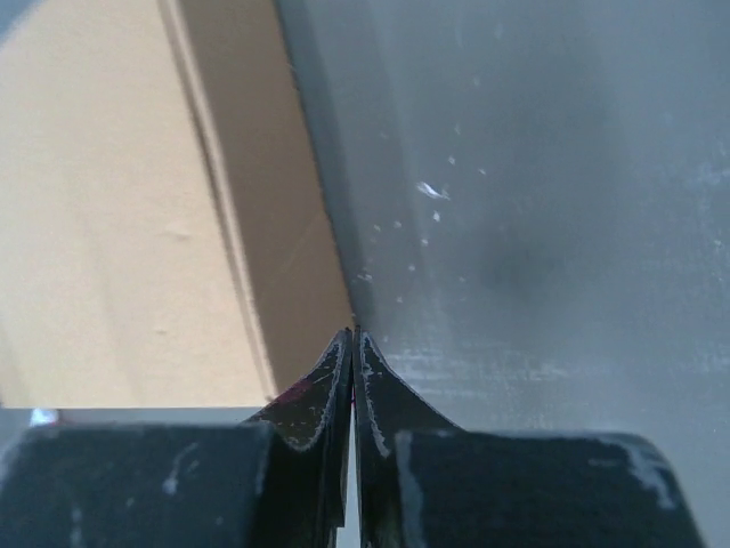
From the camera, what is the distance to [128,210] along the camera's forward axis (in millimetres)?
180

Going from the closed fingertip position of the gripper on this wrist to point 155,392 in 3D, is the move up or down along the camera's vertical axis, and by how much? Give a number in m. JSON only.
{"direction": "down", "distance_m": 0.030}

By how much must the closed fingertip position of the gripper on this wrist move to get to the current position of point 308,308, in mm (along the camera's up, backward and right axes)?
(8, -34, -19)

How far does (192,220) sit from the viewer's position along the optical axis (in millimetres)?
163

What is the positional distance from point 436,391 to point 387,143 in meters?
0.11

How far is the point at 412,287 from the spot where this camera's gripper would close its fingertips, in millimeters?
54

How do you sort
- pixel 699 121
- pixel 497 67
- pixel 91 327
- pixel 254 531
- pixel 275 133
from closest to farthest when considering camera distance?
pixel 254 531 → pixel 699 121 → pixel 497 67 → pixel 275 133 → pixel 91 327

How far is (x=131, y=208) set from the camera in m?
0.18

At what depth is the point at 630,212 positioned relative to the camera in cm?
14.8

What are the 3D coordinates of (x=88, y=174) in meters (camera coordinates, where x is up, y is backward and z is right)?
(0.044, -0.189, -0.118)

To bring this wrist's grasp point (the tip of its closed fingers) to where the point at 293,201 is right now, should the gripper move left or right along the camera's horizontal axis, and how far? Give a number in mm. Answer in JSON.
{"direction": "left", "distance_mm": 26}

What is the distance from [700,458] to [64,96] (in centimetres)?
28.1

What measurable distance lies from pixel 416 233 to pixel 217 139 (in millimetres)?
86

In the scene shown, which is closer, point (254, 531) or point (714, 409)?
point (254, 531)

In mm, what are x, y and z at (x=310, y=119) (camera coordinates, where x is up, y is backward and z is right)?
(73, -204, -25)

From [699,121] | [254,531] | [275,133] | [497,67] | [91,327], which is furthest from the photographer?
[91,327]

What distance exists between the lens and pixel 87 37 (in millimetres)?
171

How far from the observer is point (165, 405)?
0.19m

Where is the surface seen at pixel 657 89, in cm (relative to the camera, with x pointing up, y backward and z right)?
(5.9, -13.8, 9.2)

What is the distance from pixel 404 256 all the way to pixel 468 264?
2.8 centimetres

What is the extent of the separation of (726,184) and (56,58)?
0.823 ft

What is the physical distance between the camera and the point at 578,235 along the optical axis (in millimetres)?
157

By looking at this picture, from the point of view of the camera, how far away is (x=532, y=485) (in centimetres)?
3.1

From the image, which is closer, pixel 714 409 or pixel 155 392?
pixel 714 409

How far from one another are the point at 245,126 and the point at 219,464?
0.16m

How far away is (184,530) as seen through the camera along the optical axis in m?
0.03

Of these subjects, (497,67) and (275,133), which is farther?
(275,133)
